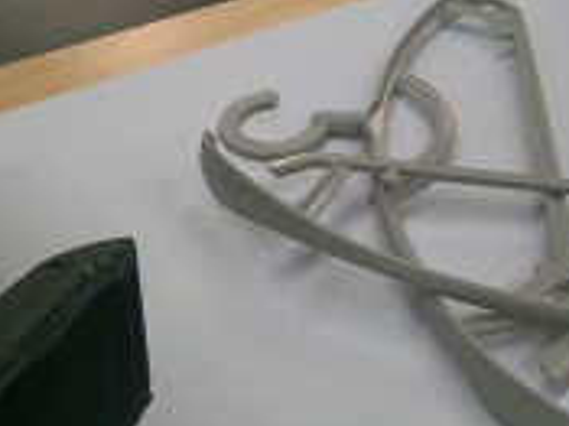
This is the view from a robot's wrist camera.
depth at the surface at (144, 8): 190.4 cm
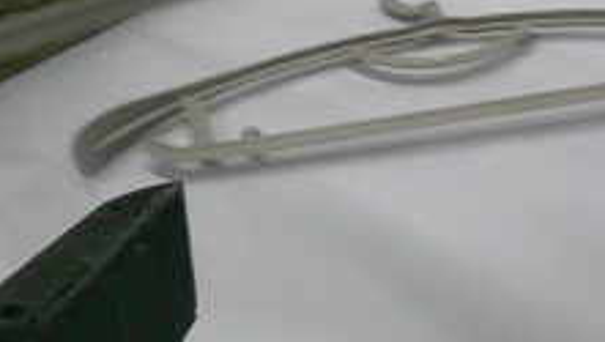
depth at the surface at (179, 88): 36.2 cm
